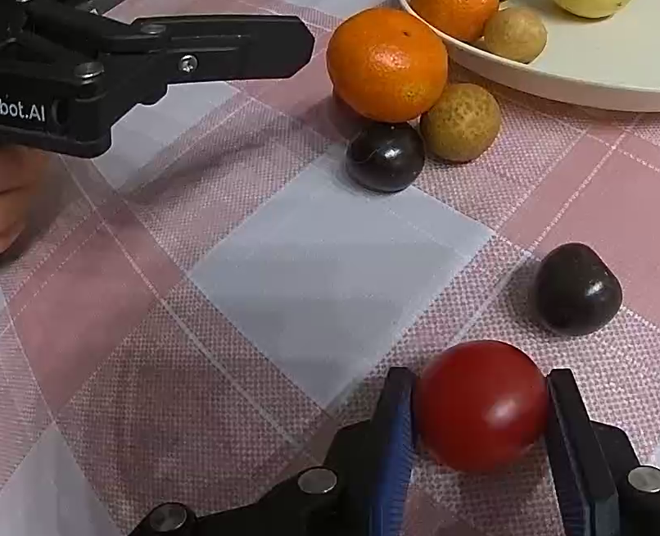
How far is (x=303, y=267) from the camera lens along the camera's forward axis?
171 millimetres

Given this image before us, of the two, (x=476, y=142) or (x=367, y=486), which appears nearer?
(x=367, y=486)

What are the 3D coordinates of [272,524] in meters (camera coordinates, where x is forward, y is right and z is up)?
(0.070, -0.011, -0.038)

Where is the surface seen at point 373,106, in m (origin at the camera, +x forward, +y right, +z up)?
(0.162, 0.013, 0.053)

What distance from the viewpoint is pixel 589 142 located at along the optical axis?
173 mm

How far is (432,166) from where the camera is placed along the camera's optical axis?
0.18 meters

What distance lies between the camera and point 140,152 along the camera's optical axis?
9.28 inches

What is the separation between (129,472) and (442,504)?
0.325 ft

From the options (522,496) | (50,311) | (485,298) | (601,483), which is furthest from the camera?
(50,311)

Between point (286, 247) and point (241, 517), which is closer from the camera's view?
point (241, 517)

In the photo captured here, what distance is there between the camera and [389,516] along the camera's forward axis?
2.99 inches

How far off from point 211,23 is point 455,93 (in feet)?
0.29

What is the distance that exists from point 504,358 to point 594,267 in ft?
0.14

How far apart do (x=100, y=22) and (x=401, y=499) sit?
138mm

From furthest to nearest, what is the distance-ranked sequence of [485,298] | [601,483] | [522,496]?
1. [485,298]
2. [522,496]
3. [601,483]

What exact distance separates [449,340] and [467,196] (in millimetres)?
56

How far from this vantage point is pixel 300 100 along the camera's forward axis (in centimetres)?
22.6

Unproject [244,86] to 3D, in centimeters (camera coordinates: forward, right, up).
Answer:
(24.5, -4.8, 9.1)

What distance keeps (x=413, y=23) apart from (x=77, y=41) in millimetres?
108

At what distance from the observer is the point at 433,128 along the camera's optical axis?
0.17m

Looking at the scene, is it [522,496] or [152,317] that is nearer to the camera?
[522,496]

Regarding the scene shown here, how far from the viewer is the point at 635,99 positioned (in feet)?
0.50

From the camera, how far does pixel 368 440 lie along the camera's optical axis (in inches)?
3.58
